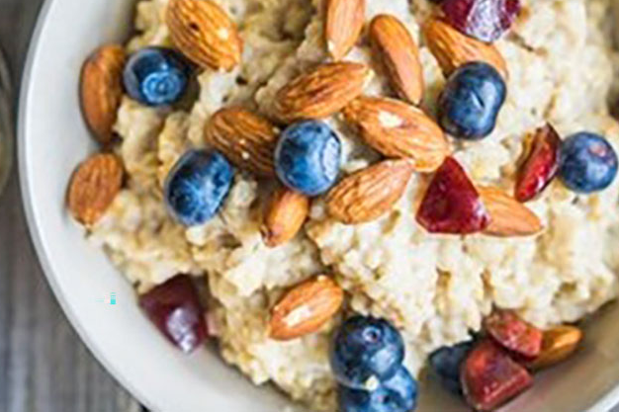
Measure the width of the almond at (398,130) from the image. 11 millimetres
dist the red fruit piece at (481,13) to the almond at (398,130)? 33 millimetres
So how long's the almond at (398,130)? 22 millimetres
